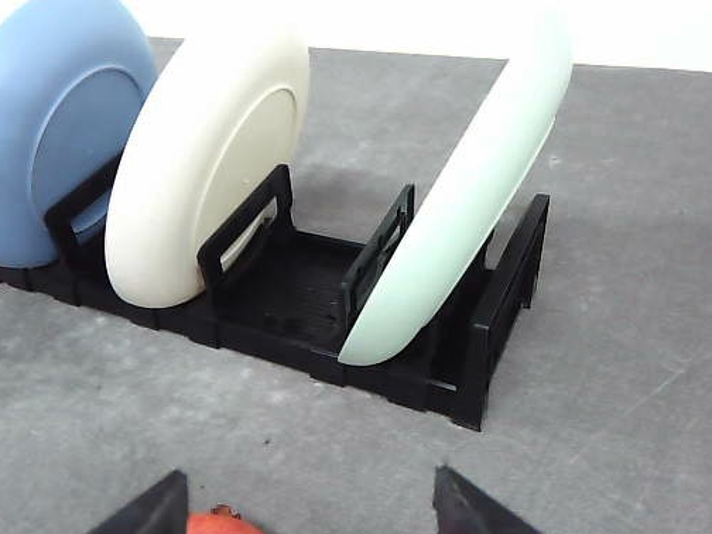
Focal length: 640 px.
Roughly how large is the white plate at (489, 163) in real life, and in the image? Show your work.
Physical size ~ 16.5 cm
Edge pixels: (369, 364), (566, 35)
Size in the image = sqrt((566 - 369)**2 + (364 - 35)**2) = 383 px
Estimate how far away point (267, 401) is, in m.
0.385
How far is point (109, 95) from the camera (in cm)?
41.8
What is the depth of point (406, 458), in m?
0.345
